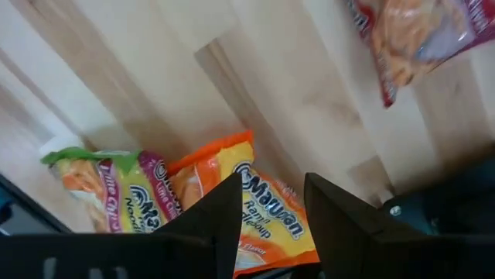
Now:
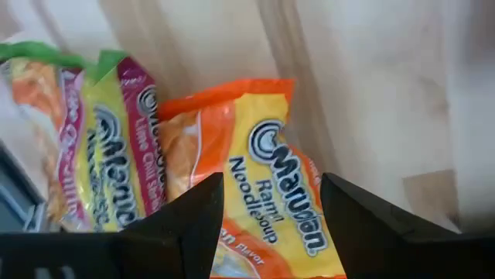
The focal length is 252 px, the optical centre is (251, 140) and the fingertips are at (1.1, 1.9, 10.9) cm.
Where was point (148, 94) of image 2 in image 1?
[159, 166]
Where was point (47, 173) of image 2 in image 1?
[100, 230]
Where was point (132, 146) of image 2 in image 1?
[157, 201]
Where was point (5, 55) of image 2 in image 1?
[54, 159]
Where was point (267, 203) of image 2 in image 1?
[255, 214]
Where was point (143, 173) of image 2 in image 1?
[169, 216]
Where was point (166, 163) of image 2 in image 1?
[182, 204]
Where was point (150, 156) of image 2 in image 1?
[170, 204]
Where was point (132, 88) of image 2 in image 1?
[150, 168]
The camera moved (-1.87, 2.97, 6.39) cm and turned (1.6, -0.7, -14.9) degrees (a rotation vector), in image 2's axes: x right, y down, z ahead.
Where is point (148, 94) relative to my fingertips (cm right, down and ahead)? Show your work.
Same point in image 1: (159, 166)
Lens distortion: small
Corrected for the turn = (159, 166) rotated by (-1.6, 0.7, 14.9) degrees = (158, 149)
Disparity in y = 149 − 94 = 55 px
Pixels from centre = 149 − 140 = 9 px
Depth = (focal length × move down − pixels from centre × move ahead) ÷ disparity = (252 × 2.97 − 9 × 6.39) ÷ 55 = (748.44 − 57.51) ÷ 55 = 690.93 ÷ 55 = 12.6 cm
Right of the camera = (x − centre x) × depth ÷ focal length = (148 − 251) × 12.6 ÷ 252 = -5.1 cm
Down from the camera = (y − centre y) × depth ÷ focal length = (94 − 140) × 12.6 ÷ 252 = -2.3 cm
Offset = (right, down, depth) − fingertips = (-5.1, -2.3, 12.6) − (1.1, 1.9, 10.9) = (-6.2, -4.2, 1.7) cm
Would the fingertips close on that exact spot? no
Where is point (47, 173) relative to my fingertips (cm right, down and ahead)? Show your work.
Same point in image 1: (100, 230)
Lens distortion: small
Corrected for the turn = (100, 230) rotated by (-1.6, 0.7, 14.9) degrees = (84, 196)
Disparity in x = 84 − 47 = 37 px
Pixels from centre = 84 − 251 = -167 px
Depth = (focal length × move right − pixels from centre × move ahead) ÷ disparity = (252 × (-1.87) − (-167) × 6.39) ÷ 37 = (-471.24 − (-1067.13)) ÷ 37 = 595.89 ÷ 37 = 16.1 cm
Right of the camera ≈ -13.2 cm
Down from the camera ≈ 2.1 cm
Offset = (right, down, depth) − fingertips = (-13.2, 2.1, 16.1) − (1.1, 1.9, 10.9) = (-14.3, 0.2, 5.2) cm
Would the fingertips close on that exact spot? no
